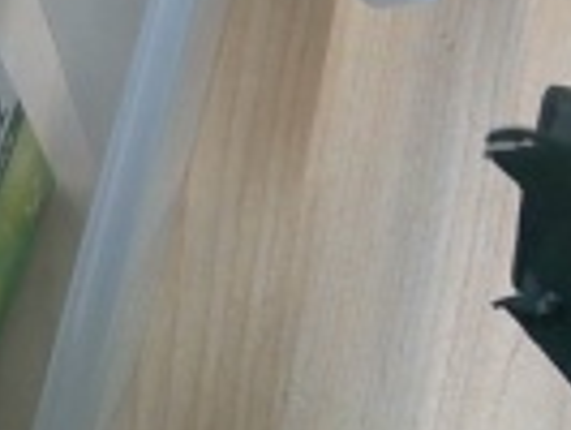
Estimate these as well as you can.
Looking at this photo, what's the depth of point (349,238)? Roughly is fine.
The depth is 8 in.

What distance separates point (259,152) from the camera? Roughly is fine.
Depth: 8 in.

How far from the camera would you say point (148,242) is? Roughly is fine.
Close to 8 in.

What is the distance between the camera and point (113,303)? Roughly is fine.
Approximately 8 in.

